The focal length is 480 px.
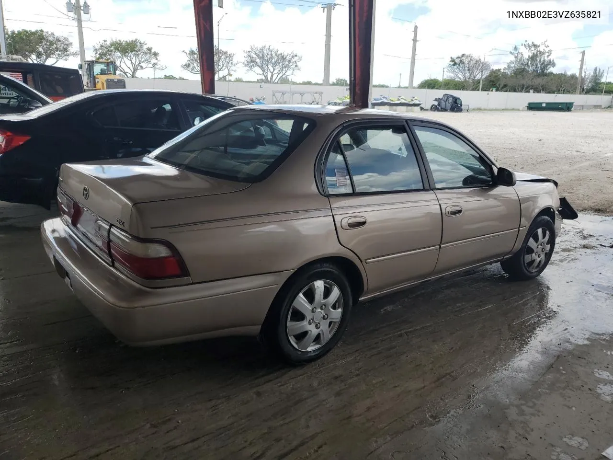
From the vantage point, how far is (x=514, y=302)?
404 cm

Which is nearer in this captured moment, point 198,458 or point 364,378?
point 198,458

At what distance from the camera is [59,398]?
8.22ft

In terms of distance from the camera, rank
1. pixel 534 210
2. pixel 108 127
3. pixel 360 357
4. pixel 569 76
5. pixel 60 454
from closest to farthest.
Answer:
pixel 60 454 < pixel 360 357 < pixel 534 210 < pixel 108 127 < pixel 569 76

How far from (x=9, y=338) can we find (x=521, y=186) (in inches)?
158

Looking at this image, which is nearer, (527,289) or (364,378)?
(364,378)

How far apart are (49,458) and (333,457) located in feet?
4.14

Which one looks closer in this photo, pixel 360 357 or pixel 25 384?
pixel 25 384

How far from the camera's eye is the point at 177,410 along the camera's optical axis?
98.0 inches

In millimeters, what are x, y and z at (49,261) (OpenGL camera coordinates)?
(-2323, -283, -4332)

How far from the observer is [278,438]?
2336 millimetres

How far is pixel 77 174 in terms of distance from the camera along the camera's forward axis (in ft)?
9.29

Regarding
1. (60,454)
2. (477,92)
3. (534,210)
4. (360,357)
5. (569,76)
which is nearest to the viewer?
(60,454)

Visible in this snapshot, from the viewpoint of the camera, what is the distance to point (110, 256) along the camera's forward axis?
2.42m

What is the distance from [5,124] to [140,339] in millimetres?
3694

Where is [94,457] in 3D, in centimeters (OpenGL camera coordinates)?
(-94, -101, -213)

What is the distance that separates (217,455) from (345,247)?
1293mm

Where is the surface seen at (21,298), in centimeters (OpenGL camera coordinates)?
(-214, -51, -361)

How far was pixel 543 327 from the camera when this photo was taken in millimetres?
3629

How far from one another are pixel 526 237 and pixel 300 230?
257 centimetres

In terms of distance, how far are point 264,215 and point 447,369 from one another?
5.03 feet

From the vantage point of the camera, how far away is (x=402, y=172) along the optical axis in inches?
129

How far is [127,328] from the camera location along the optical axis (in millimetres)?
2264
